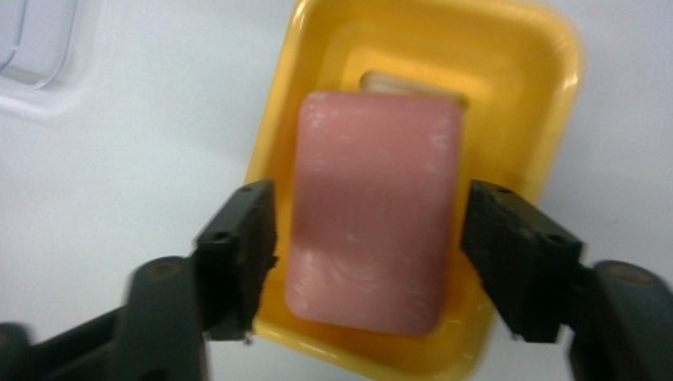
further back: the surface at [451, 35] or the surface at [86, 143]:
The surface at [86, 143].
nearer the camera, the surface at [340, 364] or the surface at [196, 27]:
The surface at [340, 364].
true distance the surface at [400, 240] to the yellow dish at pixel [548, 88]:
69 millimeters.
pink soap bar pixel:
[373, 215]
